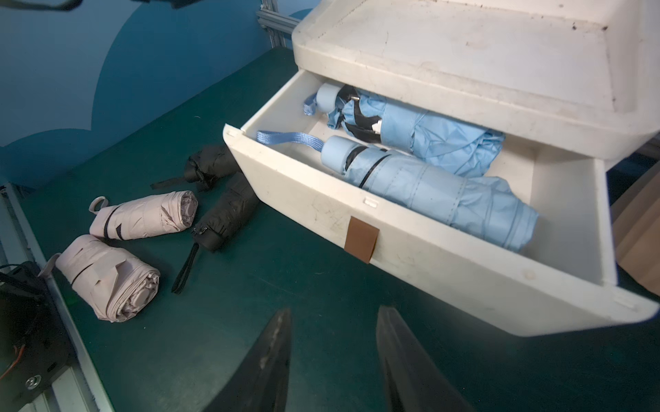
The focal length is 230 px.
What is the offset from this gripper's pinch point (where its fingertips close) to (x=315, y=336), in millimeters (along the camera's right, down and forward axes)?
(-20, 121, 207)

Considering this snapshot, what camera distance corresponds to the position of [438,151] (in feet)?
0.663

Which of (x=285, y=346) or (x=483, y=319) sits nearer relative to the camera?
(x=285, y=346)

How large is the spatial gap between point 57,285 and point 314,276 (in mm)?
400

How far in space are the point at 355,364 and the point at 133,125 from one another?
691 mm

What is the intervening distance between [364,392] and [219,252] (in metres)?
0.274

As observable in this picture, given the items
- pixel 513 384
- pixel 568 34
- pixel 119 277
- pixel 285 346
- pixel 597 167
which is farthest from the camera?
pixel 119 277

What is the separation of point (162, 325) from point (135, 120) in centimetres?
49.2

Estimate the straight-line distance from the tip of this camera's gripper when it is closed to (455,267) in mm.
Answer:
91

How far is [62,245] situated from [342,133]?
51.4 cm

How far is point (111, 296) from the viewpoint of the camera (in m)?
0.301

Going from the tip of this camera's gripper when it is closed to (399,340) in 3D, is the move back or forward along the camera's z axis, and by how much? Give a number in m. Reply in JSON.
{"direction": "back", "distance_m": 0.021}

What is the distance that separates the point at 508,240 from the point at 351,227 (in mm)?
104

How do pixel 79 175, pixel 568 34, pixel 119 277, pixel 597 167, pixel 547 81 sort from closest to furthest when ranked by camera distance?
pixel 597 167 < pixel 547 81 < pixel 568 34 < pixel 119 277 < pixel 79 175

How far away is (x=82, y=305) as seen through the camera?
33.9cm

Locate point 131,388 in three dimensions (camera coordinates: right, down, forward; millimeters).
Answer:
(-242, 220, 282)

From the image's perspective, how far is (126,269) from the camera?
322 mm

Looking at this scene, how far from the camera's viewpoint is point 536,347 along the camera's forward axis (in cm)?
28.2

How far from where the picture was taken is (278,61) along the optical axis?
2.425 ft

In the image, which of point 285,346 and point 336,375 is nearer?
point 285,346

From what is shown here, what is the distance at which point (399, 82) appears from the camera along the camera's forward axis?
0.625 ft

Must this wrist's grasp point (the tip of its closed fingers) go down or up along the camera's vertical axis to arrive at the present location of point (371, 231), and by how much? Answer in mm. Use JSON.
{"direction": "up", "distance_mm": 27}

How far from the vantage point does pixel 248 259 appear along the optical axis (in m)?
0.365

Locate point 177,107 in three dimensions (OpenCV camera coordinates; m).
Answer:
(-0.409, -0.220, 0.620)

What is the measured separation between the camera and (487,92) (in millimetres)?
166

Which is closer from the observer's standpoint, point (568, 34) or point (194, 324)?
point (568, 34)

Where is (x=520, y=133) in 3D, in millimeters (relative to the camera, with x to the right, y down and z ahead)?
(139, -42, 169)
